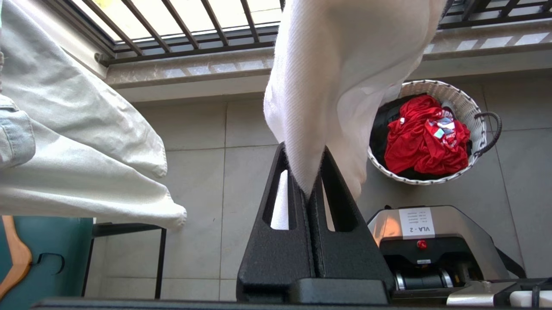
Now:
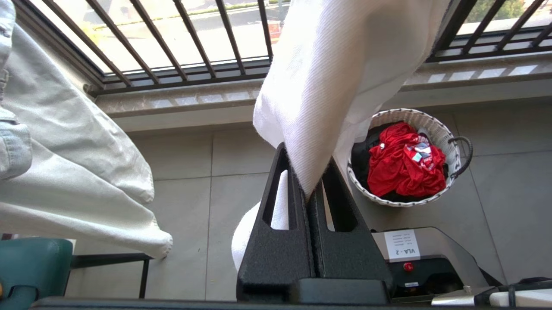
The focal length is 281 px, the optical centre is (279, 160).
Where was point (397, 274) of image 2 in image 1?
[410, 252]
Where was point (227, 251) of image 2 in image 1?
[241, 221]
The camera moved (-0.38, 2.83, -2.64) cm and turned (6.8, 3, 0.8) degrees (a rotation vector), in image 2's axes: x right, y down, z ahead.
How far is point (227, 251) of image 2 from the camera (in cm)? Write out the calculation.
Match in image 1: (241, 221)
Lens distortion: small
With the camera's turn undone = (241, 221) rotated by (-6.8, -3, -0.8) degrees = (225, 258)
Parallax in y = 258 - 251 = 7 px, too small to triangulate
Depth ~ 142.6 cm
